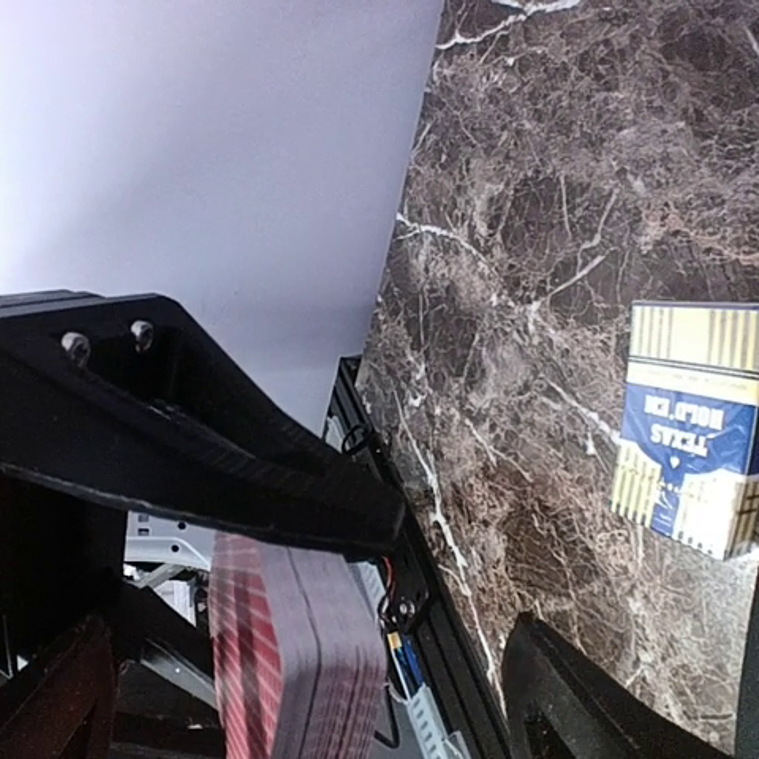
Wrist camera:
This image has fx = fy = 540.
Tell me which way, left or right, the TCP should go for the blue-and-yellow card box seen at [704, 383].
Right.
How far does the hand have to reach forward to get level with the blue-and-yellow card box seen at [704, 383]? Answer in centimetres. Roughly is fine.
8 centimetres.
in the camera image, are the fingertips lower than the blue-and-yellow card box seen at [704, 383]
Yes.
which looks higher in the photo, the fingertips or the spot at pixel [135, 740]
The fingertips.
